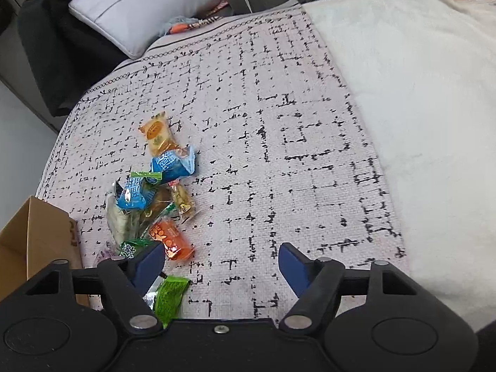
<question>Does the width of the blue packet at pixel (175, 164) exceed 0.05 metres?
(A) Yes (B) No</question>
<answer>(B)</answer>
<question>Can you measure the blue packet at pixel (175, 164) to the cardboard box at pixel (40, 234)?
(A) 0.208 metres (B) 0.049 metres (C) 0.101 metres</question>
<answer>(A)</answer>
